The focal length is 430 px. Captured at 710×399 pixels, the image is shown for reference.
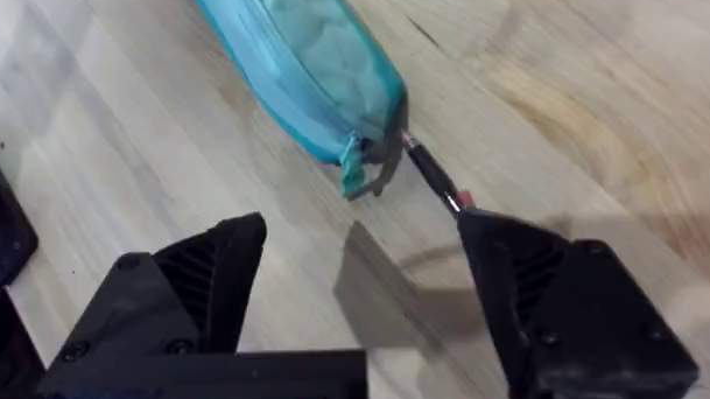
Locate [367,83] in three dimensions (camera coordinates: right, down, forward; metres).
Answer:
(0.007, -0.067, 0.245)

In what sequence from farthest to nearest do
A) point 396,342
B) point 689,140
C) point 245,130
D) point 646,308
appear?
point 245,130 > point 396,342 > point 689,140 > point 646,308

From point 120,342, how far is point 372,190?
19.2 cm

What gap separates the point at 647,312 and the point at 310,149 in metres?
0.197

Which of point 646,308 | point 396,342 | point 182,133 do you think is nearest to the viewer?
point 646,308

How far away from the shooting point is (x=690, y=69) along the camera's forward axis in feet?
0.714

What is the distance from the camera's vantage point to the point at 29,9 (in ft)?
1.431

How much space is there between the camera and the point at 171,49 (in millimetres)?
359

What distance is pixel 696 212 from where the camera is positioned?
21.5 centimetres

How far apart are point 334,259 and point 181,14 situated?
9.63 inches

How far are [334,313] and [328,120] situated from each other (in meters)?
0.134

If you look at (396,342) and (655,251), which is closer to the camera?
(655,251)

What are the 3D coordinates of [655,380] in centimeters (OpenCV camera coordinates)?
(6.7, 4.1, 9.6)

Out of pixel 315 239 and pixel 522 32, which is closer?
pixel 522 32

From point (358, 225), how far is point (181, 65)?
207mm

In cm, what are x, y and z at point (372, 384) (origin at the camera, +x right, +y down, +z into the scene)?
(1.1, 12.0, 27.9)

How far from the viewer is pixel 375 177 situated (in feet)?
0.929

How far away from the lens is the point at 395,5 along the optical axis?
282 millimetres

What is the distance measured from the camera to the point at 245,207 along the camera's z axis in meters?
0.324

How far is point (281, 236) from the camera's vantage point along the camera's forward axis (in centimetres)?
31.1

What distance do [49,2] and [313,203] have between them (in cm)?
36.2

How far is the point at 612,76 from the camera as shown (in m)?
0.231

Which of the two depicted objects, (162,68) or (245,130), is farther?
(162,68)
